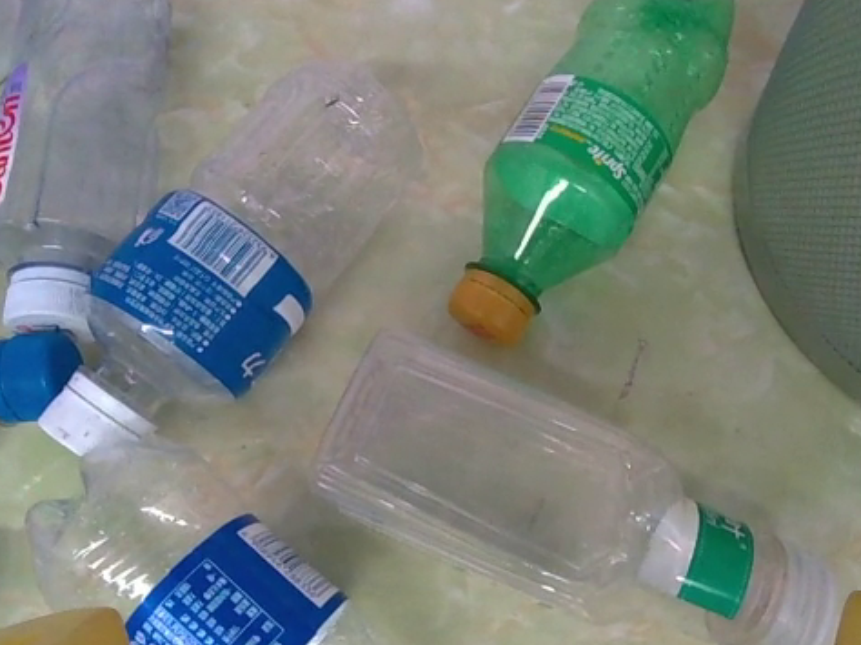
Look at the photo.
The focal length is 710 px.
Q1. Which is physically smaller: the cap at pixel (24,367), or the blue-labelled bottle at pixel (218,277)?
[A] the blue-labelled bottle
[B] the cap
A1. B

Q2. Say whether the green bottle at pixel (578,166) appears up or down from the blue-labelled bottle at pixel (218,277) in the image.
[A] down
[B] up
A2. B

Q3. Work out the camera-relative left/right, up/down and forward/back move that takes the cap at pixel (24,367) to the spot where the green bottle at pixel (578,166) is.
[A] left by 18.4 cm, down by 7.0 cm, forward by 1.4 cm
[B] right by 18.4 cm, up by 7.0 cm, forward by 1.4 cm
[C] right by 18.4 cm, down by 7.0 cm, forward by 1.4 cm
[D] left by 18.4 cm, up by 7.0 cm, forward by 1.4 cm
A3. B

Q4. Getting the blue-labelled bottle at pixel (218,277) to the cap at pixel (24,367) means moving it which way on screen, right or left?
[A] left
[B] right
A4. A

